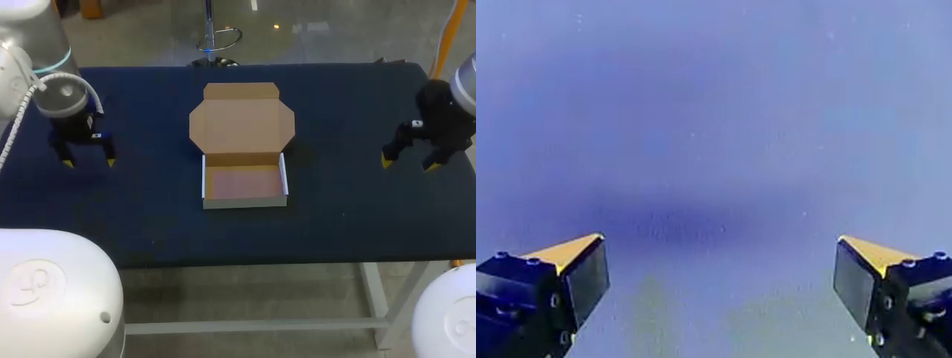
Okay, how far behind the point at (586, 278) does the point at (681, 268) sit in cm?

7.3

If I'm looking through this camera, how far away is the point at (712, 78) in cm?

15.9

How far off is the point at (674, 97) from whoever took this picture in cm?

16.0

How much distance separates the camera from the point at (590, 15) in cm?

15.6

